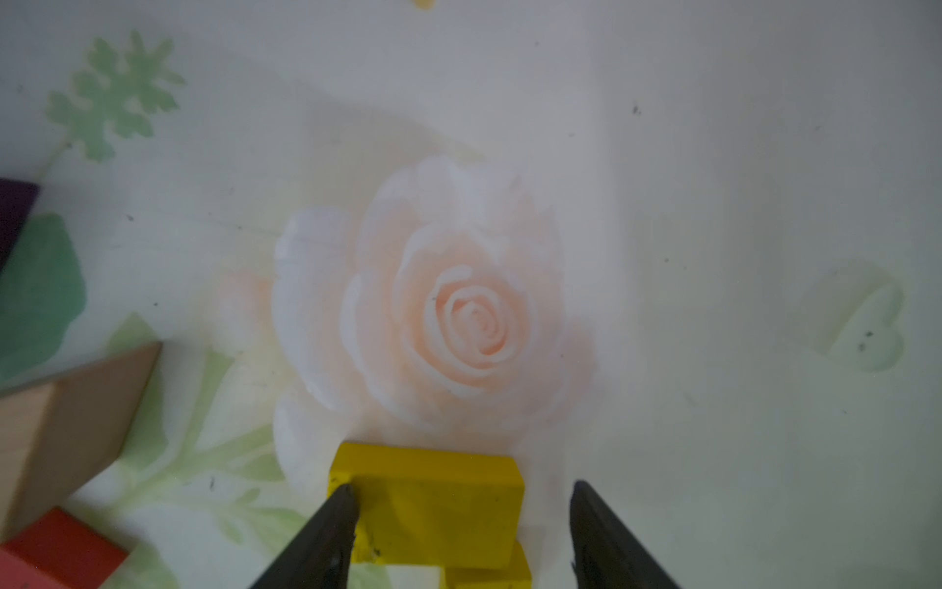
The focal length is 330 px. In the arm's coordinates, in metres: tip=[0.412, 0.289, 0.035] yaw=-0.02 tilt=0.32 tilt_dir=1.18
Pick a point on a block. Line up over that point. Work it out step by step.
Block: at (439, 501)
Spot straight below the gripper: (462, 481)
Offset right in the image ≈ -0.006 m
Offset up in the image ≈ -0.005 m
Image right, in the arm's axes = (cos(yaw), sin(yaw)) = (cos(-0.02), sin(-0.02)) = (1.000, -0.020)
Image up, in the arm's axes = (-sin(yaw), cos(yaw)) = (0.020, 1.000)
Move = offset right × image right + offset up × image up = -0.006 × (1.000, -0.020) + (-0.005) × (0.020, 1.000) = (-0.006, -0.005) m
Goal = tip + move = (0.412, 0.289) + (-0.006, -0.005) = (0.406, 0.284) m
Distance to move = √((-0.006)² + (-0.005)²) = 0.008 m
Lined up to begin with (within 0.02 m)? 0.008 < 0.02, so yes
